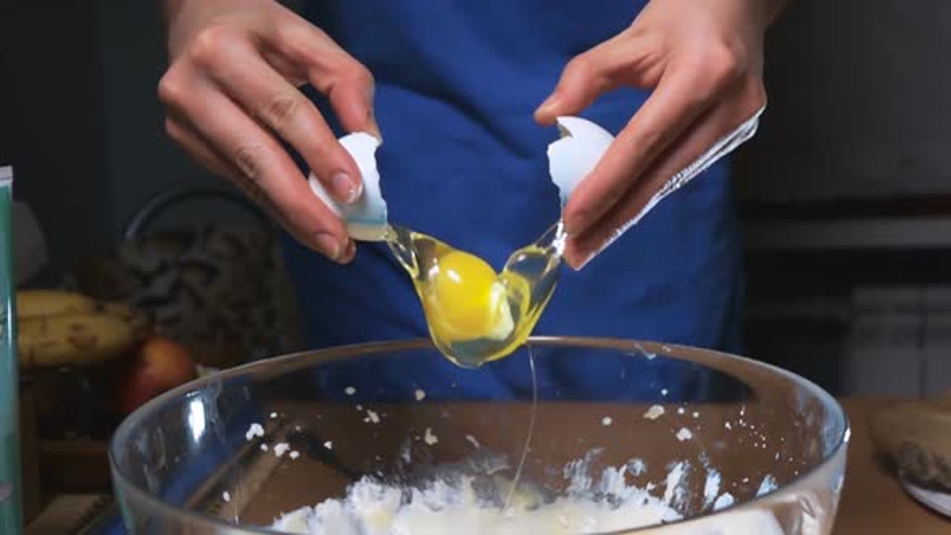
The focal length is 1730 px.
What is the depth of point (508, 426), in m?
1.272
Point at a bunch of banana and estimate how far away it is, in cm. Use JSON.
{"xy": [74, 329], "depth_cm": 149.9}
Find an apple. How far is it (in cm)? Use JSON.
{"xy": [152, 371], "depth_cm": 158.8}
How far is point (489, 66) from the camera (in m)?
1.684
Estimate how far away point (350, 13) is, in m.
1.728
